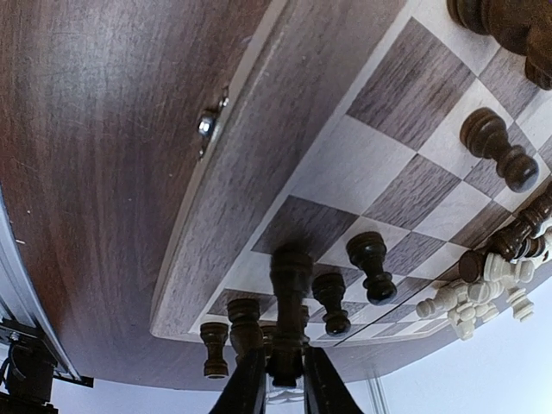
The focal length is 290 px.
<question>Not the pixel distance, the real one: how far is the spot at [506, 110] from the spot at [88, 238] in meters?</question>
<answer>0.188</answer>
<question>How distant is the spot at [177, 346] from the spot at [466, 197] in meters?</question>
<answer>0.271</answer>
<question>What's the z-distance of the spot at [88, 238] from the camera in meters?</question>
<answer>0.127</answer>
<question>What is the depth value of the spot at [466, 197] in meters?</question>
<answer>0.104</answer>
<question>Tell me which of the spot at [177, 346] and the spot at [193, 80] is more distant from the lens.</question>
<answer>spot at [177, 346]</answer>
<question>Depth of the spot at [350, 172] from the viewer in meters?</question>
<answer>0.087</answer>
